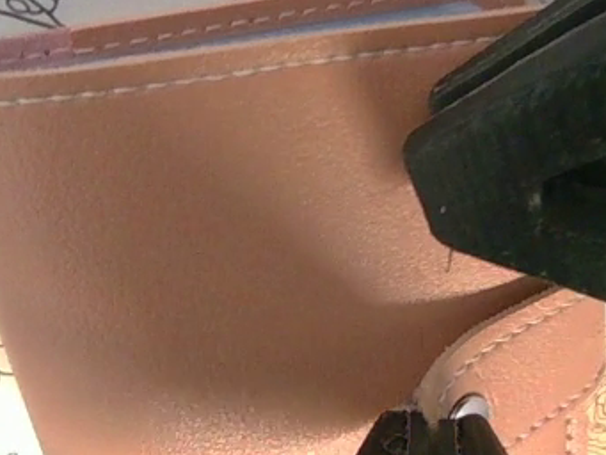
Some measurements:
### In this picture, how far from the camera is the surface at [480, 54]?
87 millimetres

### Could you estimate how far the surface at [487, 407] is from the camera?
100 millimetres

### depth of the surface at [585, 231]
77 millimetres

### Could you estimate how far the surface at [338, 294] is from the camera?
96 millimetres

### Depth estimate for the surface at [464, 57], please.
89 millimetres

